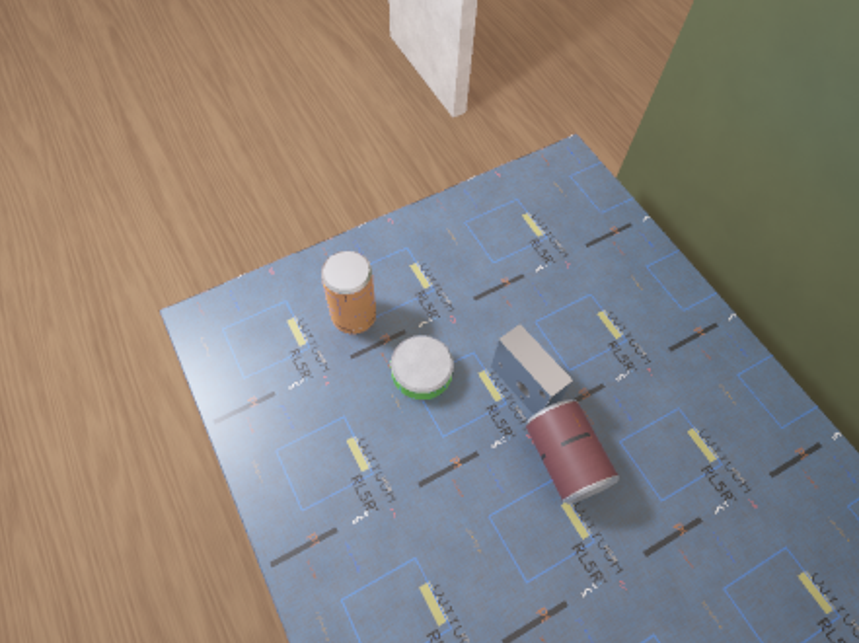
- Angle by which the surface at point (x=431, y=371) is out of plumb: 90 degrees
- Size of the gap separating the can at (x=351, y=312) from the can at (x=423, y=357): 5.8 cm
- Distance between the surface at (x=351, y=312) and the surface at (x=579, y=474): 35.3 cm
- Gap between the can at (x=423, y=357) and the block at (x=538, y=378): 5.5 cm
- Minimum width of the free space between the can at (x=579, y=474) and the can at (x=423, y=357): 11.6 cm
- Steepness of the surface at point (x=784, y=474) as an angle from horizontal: 0 degrees
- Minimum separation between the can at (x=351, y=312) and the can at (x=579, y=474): 25.8 cm
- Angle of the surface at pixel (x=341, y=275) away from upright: 90 degrees
